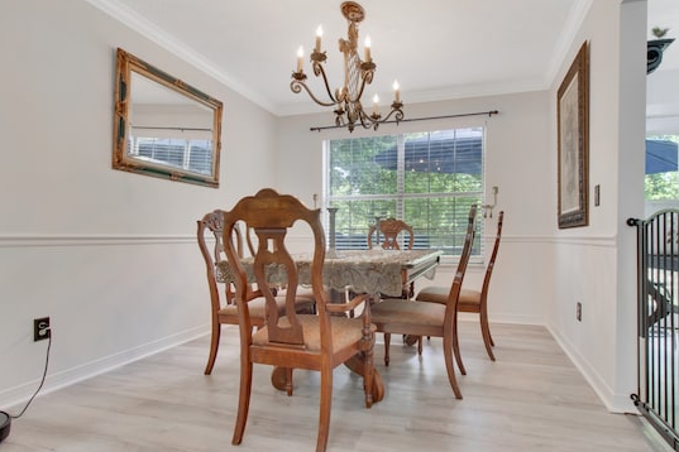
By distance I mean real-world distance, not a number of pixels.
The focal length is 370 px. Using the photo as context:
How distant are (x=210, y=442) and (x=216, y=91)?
2948mm

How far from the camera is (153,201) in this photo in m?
2.82

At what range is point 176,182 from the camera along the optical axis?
3029 mm

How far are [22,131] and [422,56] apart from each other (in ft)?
8.95

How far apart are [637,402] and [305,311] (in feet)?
6.31

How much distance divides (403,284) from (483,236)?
2361 millimetres

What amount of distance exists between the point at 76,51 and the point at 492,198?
3.42m

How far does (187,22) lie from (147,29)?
0.98 ft

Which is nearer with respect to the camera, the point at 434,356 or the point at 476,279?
the point at 434,356

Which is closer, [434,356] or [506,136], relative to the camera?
[434,356]

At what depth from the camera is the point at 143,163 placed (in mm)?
2699

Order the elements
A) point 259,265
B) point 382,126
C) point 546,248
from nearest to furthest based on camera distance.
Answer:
point 259,265 < point 546,248 < point 382,126

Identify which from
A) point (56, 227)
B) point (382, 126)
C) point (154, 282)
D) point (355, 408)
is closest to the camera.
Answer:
point (355, 408)

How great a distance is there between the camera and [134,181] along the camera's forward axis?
2673 millimetres

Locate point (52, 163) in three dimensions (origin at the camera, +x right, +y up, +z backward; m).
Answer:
(-1.59, 0.34, -2.16)

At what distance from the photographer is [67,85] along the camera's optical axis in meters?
2.25

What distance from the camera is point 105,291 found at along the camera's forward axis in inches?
96.3

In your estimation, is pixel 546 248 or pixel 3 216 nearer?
pixel 3 216

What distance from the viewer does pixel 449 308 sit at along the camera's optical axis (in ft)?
6.29

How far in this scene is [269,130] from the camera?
14.2 ft

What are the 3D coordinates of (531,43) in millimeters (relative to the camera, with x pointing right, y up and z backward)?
(1504, 1420, -2852)

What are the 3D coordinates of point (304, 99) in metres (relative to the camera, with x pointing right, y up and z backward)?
(-0.38, 1.41, -4.22)

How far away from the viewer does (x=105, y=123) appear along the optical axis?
2.47 m
